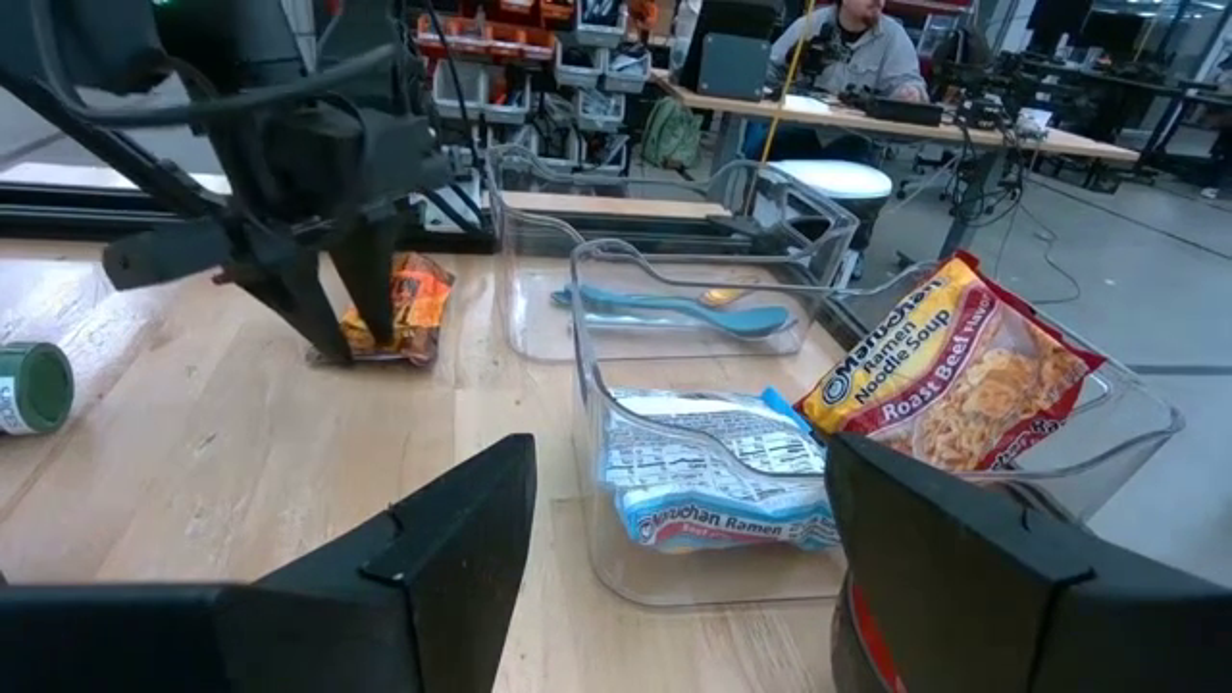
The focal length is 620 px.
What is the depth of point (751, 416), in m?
0.313
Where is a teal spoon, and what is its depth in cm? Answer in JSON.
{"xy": [751, 324], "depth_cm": 48.4}
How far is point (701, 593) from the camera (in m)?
0.276
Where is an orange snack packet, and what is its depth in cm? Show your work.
Position in the image: (955, 385)
Endpoints: (886, 319), (1020, 453)
Span in pixels = √((1020 - 886)² + (453 - 319)²) = 190 px
Real span ≈ 9.8 cm
Distance from the camera = focal length · real span / span in pixels = 620 · 9.8 / 190 = 32.0 cm
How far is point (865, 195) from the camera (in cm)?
194.8
